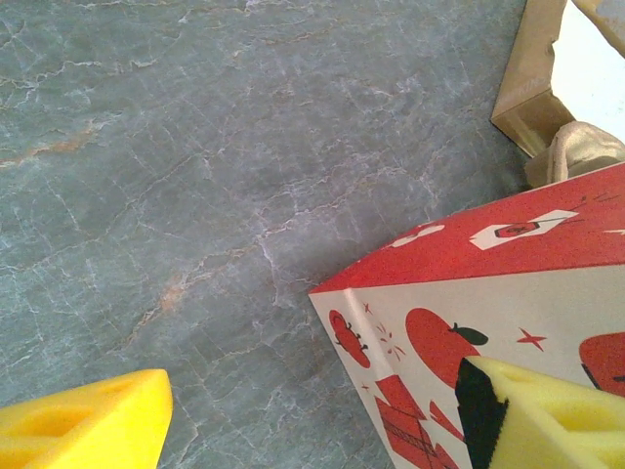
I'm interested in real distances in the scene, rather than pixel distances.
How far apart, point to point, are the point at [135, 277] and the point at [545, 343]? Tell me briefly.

~19.2 centimeters

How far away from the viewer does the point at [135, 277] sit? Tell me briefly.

The point at [135, 277] sits about 20.9 centimeters away.

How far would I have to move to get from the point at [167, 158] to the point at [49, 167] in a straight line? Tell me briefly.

~6.0 centimeters

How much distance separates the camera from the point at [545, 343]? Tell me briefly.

It's about 12.0 centimeters away.

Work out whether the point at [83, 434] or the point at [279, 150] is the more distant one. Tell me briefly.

The point at [279, 150] is the more distant one.

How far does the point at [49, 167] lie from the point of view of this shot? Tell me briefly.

Somewhere near 20.2 centimeters.

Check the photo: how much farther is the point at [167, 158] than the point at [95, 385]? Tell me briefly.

Close to 14.7 centimeters.

